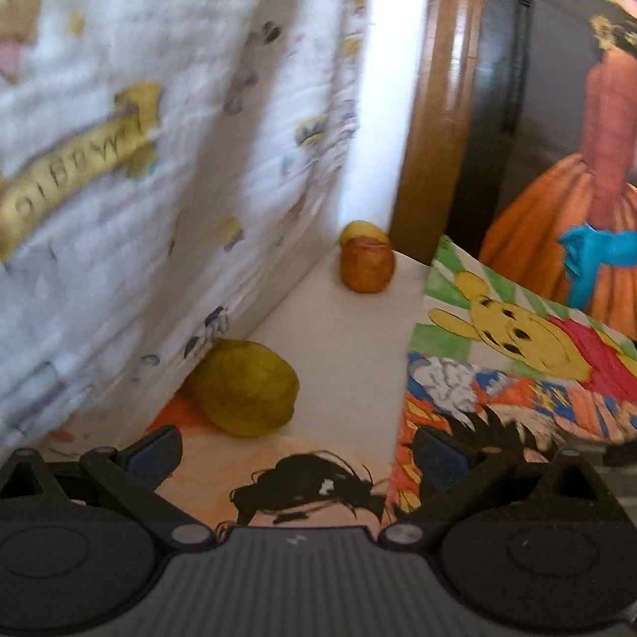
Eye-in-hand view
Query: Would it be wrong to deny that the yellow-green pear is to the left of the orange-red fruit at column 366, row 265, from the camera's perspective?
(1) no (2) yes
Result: 2
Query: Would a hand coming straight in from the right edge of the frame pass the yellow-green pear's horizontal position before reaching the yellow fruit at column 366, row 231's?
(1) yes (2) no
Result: 2
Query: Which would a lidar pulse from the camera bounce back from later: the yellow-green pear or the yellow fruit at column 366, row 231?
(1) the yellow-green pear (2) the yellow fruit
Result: 2
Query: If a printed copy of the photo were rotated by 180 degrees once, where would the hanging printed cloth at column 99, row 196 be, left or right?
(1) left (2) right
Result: 2
